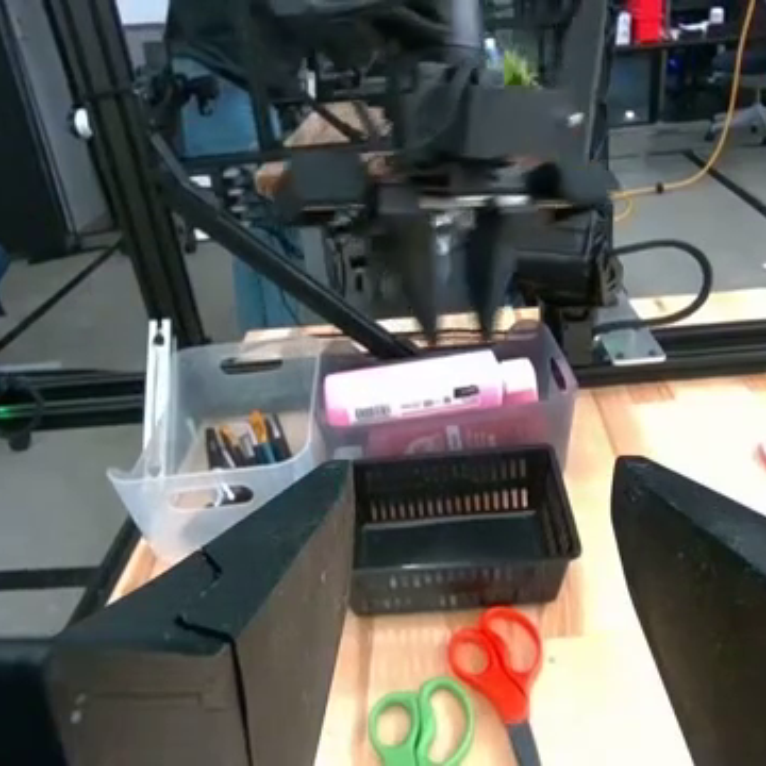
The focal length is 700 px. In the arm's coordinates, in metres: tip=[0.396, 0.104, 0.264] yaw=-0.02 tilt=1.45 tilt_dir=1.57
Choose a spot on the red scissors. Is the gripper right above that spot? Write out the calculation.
Red scissors: at (501, 681)
Going straight down, the gripper lands: below the picture
Gap right in the picture ≈ -0.009 m
Gap up in the picture ≈ 0.174 m
Picture right, in the arm's axes = (cos(yaw), sin(yaw)) = (cos(-0.02), sin(-0.02)) = (1.000, -0.020)
Picture up, in the arm's axes = (-sin(yaw), cos(yaw)) = (0.020, 1.000)
Move = gap right * picture right + gap up * picture up = -0.009 * (1.000, -0.020) + 0.174 * (0.020, 1.000) = (-0.006, 0.174) m
Goal = tip + move = (0.396, 0.104) + (-0.006, 0.174) = (0.390, 0.278) m
Length of the move = sqrt((-0.006)^2 + 0.174^2) = 0.174 m
Lined up (within 0.02 m)? 0.174 >= 0.02, so no
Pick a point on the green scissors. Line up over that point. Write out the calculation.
Green scissors: at (405, 698)
Going straight down, the gripper lands: below the picture
Gap right in the picture ≈ -0.063 m
Gap up in the picture ≈ 0.170 m
Picture right, in the arm's axes = (cos(yaw), sin(yaw)) = (cos(-0.02), sin(-0.02)) = (1.000, -0.020)
Picture up, in the arm's axes = (-sin(yaw), cos(yaw)) = (0.020, 1.000)
Move = gap right * picture right + gap up * picture up = -0.063 * (1.000, -0.020) + 0.170 * (0.020, 1.000) = (-0.060, 0.171) m
Goal = tip + move = (0.396, 0.104) + (-0.060, 0.171) = (0.336, 0.275) m
Length of the move = sqrt((-0.060)^2 + 0.171^2) = 0.181 m
Lined up before the move (within 0.02 m)? 0.181 >= 0.02, so no
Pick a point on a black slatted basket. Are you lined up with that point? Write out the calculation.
Black slatted basket: at (467, 533)
Going straight down, the gripper lands: below the picture
Gap right in the picture ≈ -0.023 m
Gap up in the picture ≈ 0.300 m
Picture right, in the arm's axes = (cos(yaw), sin(yaw)) = (cos(-0.02), sin(-0.02)) = (1.000, -0.020)
Picture up, in the arm's axes = (-sin(yaw), cos(yaw)) = (0.020, 1.000)
Move = gap right * picture right + gap up * picture up = -0.023 * (1.000, -0.020) + 0.300 * (0.020, 1.000) = (-0.017, 0.300) m
Goal = tip + move = (0.396, 0.104) + (-0.017, 0.300) = (0.379, 0.404) m
Length of the move = sqrt((-0.017)^2 + 0.300^2) = 0.300 m
Lined up (within 0.02 m)? 0.300 >= 0.02, so no
